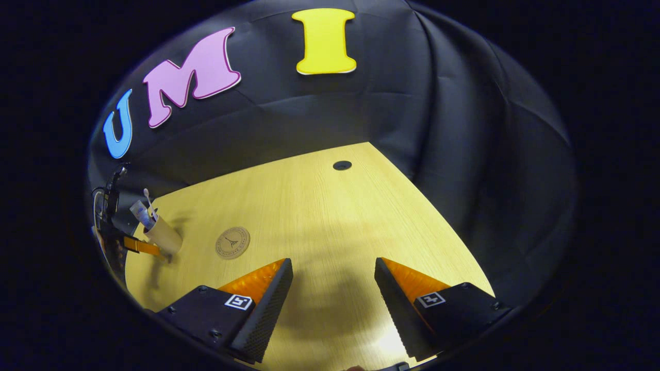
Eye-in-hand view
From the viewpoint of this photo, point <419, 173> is 55 cm away.
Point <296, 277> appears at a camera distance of 21 cm.
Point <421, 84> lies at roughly 37 cm from the camera.
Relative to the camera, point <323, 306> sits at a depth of 17 cm.
